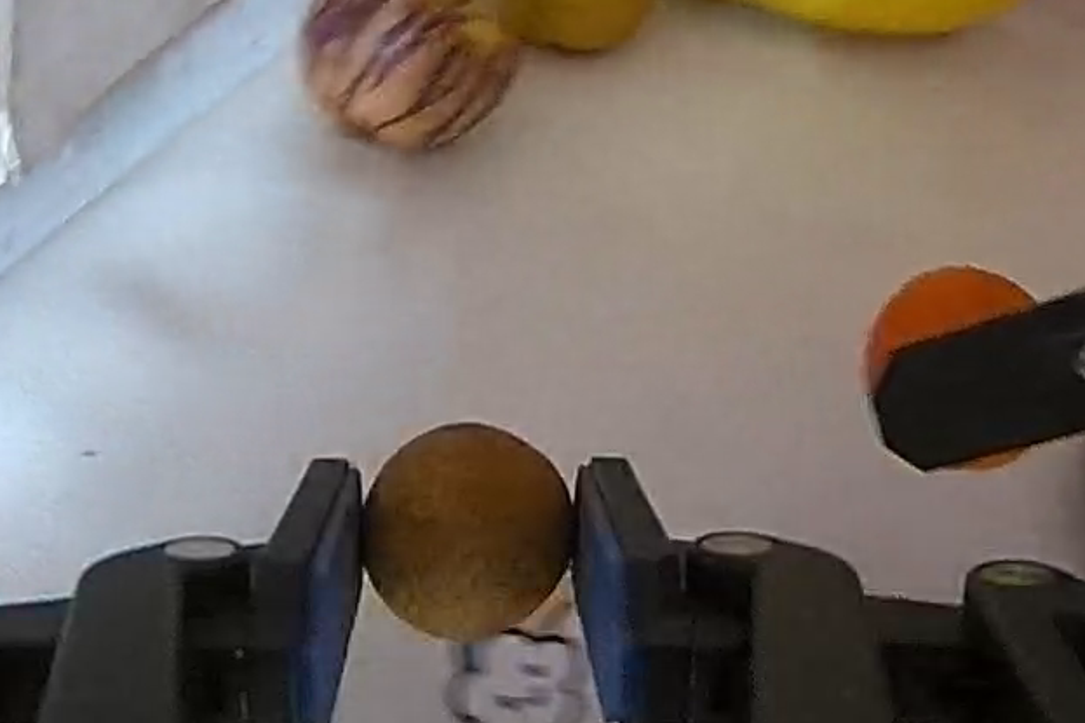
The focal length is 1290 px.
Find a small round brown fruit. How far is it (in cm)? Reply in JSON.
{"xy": [467, 533], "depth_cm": 13.3}
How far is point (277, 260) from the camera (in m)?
0.28
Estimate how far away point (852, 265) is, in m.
0.31
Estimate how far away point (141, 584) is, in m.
0.09
